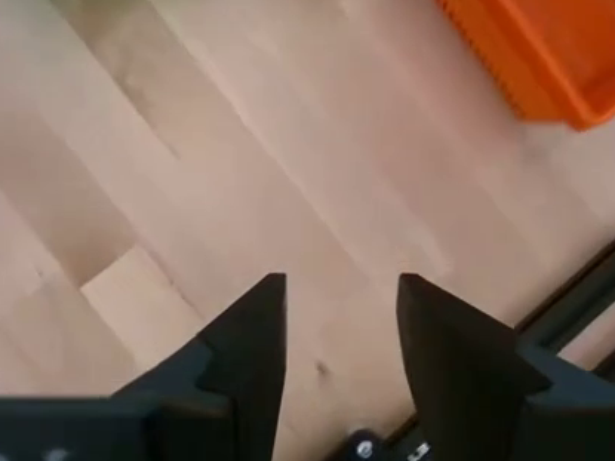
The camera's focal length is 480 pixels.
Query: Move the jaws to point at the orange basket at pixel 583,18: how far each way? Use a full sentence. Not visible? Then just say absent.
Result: For a straight-on approach to the orange basket at pixel 583,18, shift the end effector 17.4 cm right and 6.5 cm up.
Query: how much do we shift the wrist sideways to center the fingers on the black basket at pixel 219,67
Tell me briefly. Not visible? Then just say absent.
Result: absent
